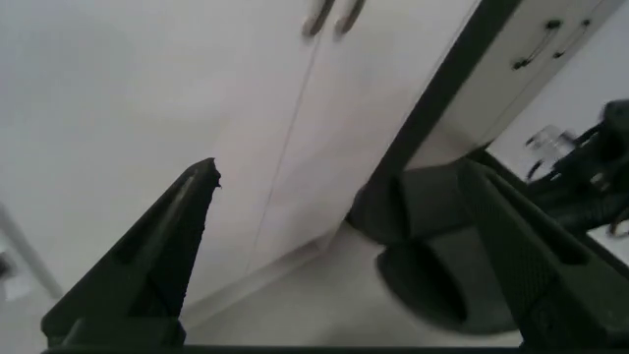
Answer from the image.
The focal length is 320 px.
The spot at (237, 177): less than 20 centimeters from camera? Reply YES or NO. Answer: NO
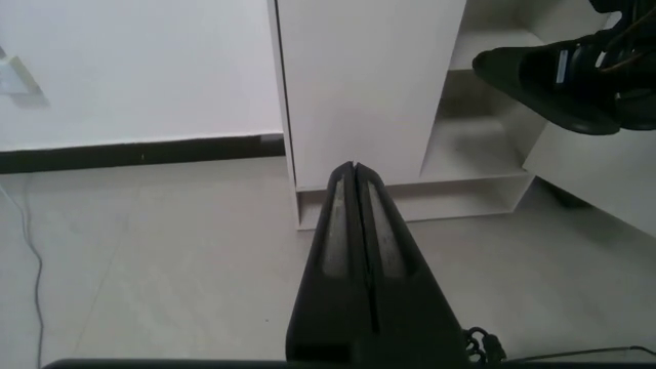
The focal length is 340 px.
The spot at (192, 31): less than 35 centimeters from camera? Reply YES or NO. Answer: NO
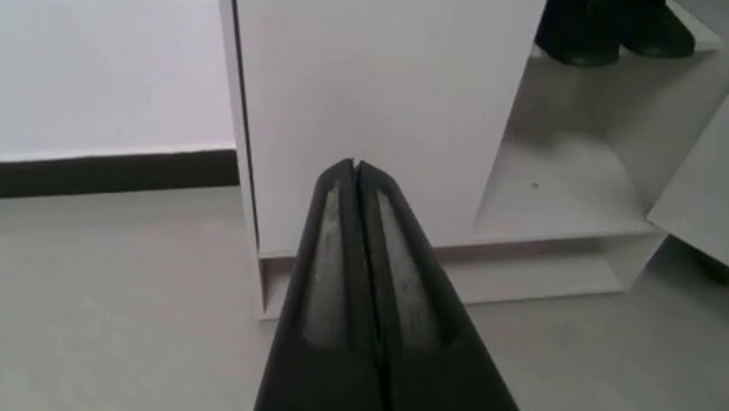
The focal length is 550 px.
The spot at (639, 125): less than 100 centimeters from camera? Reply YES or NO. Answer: YES
